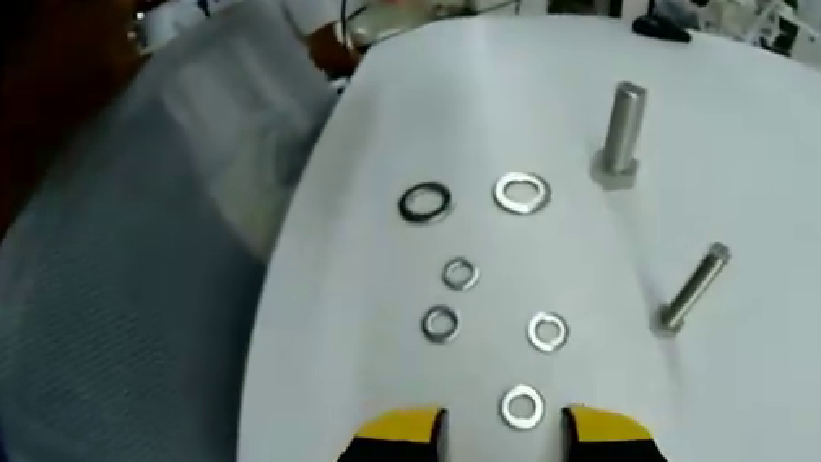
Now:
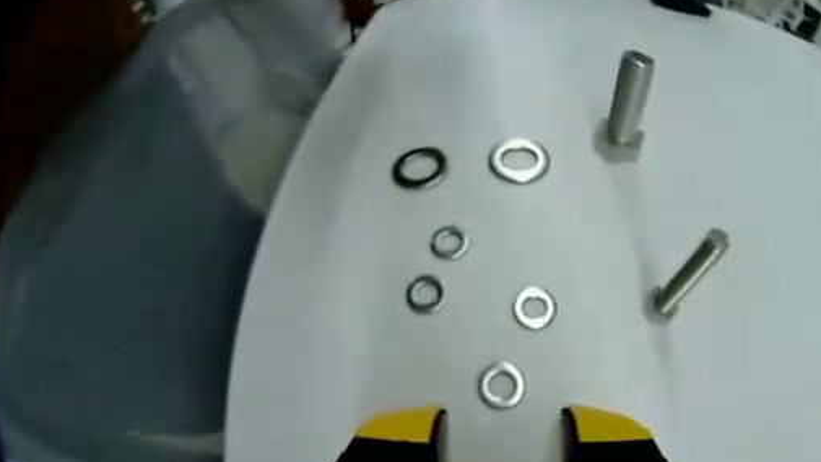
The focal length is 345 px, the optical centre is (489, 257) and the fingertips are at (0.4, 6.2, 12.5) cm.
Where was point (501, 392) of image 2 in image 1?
[522, 413]
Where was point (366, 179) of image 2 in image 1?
[371, 215]
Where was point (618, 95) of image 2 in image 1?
[613, 126]
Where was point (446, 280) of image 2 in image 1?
[459, 310]
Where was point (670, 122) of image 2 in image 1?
[663, 148]
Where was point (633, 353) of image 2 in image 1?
[643, 368]
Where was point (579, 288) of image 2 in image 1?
[588, 309]
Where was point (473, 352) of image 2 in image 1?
[491, 376]
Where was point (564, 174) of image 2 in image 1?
[565, 204]
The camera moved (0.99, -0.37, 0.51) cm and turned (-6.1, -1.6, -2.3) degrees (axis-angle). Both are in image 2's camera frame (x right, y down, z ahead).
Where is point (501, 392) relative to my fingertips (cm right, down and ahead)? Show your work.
In image 1: (522, 413)
Lens distortion: small
Without the rotation = (522, 413) rotated by (6.1, 1.6, 2.3) degrees = (525, 372)
Shift in x = 525 - 501 = 24 px
Pixels from centre = 525 - 489 = 36 px
Depth = (focal length * move right - pixels from centre * move ahead) / shift = (345 * 0.99 - 36 * 0.51) / 24 = (341.55 - 18.36) / 24 = 323.19 / 24 = 13.5 cm
Right of the camera: about 0.5 cm
Down from the camera: about 5.6 cm
Offset = (right, down, depth) - fingertips = (0.5, 5.6, 13.5) - (0.4, 6.2, 12.5) = (0.1, -0.6, 1.0) cm
Between the fingers? maybe
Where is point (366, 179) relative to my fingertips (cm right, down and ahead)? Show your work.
In image 1: (371, 215)
Lens distortion: too large to triangulate
Depth: about 19.9 cm
Right of the camera: about -7.6 cm
Down from the camera: about -4.8 cm
Offset = (right, down, depth) - fingertips = (-7.6, -4.8, 19.9) - (0.4, 6.2, 12.5) = (-8.0, -11.0, 7.4) cm
Between the fingers? no
